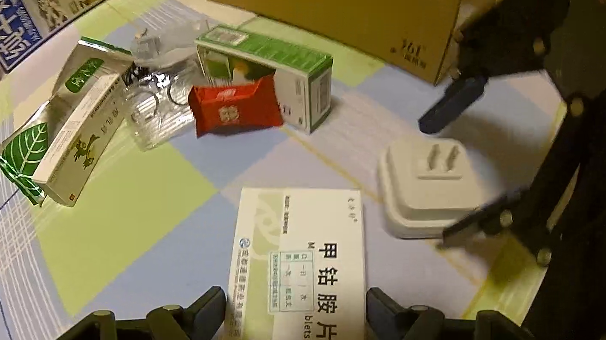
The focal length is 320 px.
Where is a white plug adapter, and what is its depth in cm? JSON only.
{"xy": [428, 187], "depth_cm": 18.0}
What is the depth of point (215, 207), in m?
0.21
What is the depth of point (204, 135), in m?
0.24
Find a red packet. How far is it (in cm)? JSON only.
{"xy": [236, 107], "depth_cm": 21.3}
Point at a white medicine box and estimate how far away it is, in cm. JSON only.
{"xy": [297, 281], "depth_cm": 16.2}
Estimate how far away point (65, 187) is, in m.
0.21
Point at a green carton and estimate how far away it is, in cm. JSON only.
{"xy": [268, 72], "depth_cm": 20.4}
